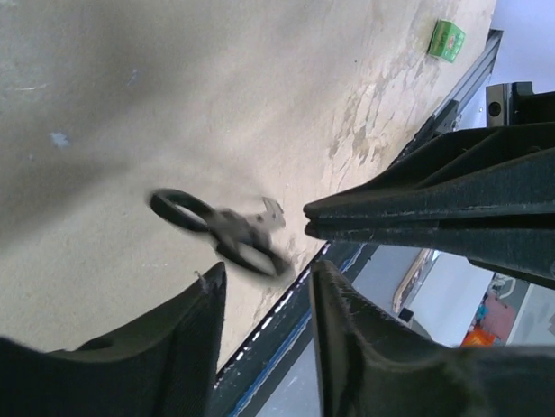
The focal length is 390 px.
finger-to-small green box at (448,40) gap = 36 cm.
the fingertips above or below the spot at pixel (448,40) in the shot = Below.
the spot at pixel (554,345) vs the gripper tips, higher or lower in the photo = Lower.
